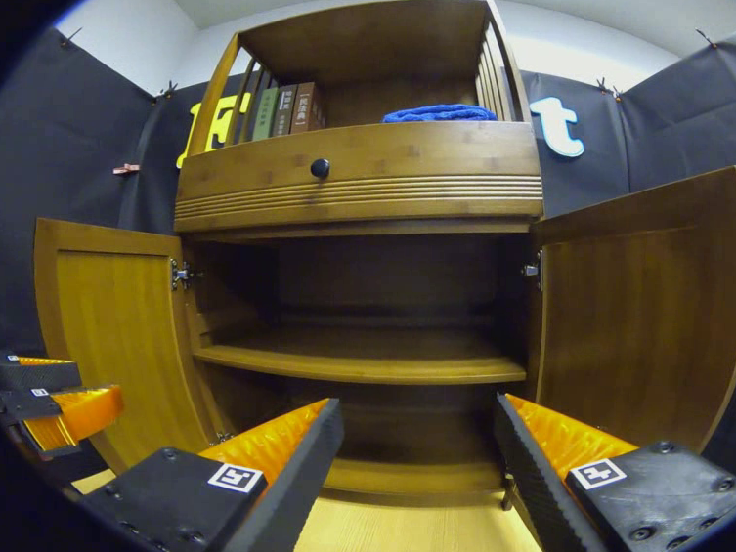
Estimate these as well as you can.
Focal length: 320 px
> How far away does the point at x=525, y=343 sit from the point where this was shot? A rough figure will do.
about 386 mm
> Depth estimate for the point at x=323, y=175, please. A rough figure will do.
about 371 mm
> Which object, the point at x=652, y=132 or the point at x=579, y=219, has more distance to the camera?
the point at x=652, y=132
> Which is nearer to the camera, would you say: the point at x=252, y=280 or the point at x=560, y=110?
the point at x=252, y=280
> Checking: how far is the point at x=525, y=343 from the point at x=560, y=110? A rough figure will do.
about 1045 mm
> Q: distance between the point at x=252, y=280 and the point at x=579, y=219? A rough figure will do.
about 608 mm
